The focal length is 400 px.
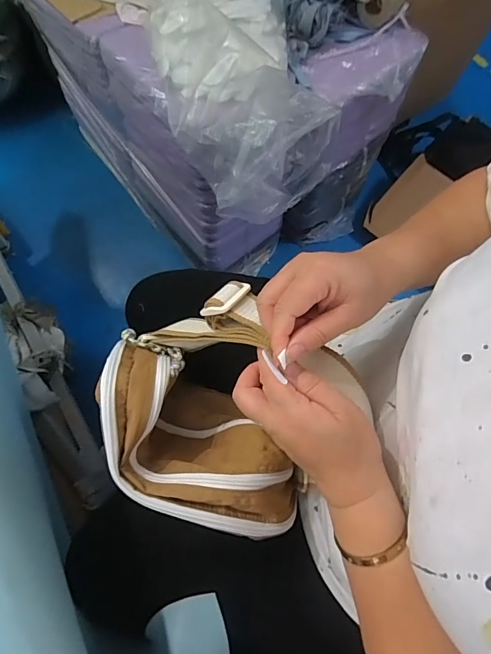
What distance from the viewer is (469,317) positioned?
0.254 metres

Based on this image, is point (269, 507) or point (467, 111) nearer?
point (269, 507)

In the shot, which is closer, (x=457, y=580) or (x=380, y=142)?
(x=457, y=580)

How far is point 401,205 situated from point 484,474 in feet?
3.721

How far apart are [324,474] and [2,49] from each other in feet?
4.802

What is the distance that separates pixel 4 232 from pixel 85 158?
1.172 feet

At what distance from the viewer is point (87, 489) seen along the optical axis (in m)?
0.766

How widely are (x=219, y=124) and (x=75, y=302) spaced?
0.696 m

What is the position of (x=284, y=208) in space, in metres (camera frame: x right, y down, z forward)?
(0.073, -0.227, 0.737)

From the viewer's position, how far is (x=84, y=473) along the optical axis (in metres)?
0.780

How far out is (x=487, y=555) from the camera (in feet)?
0.682

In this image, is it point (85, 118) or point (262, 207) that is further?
point (85, 118)

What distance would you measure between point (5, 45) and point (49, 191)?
1.355 feet

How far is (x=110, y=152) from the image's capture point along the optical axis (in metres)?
1.130

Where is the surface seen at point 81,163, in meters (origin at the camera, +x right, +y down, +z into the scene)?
(-0.545, -0.550, 1.289)

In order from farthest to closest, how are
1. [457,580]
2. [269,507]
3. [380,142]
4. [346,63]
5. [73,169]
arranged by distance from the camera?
[73,169], [380,142], [346,63], [269,507], [457,580]

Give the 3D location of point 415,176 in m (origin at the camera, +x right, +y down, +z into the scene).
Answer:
(0.508, -0.458, 1.170)

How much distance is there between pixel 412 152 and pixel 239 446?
1.269 m

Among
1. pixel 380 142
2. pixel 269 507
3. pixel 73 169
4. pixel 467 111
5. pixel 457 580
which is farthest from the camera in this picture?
pixel 467 111

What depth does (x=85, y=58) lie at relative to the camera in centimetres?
86.2

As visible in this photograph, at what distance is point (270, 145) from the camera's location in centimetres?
60.2

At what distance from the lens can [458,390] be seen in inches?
9.70

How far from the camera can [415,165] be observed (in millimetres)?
1164
